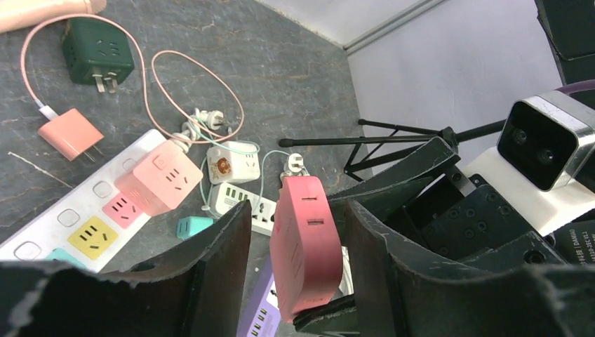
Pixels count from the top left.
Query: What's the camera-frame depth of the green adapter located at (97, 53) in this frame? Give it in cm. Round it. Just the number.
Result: 34
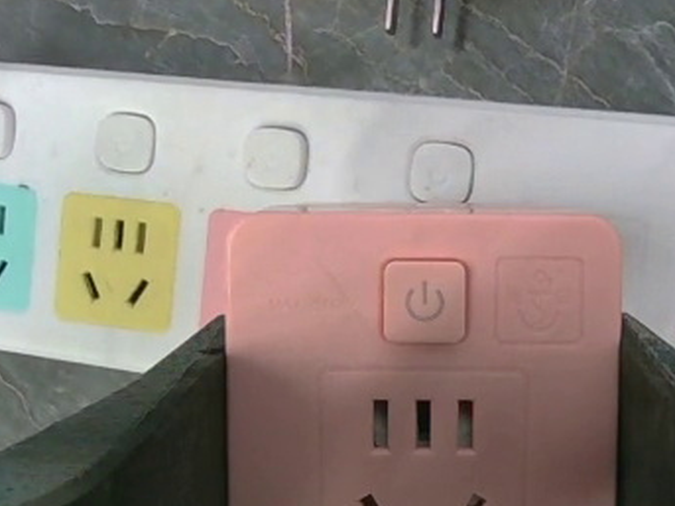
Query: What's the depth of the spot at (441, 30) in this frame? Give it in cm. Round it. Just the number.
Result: 23
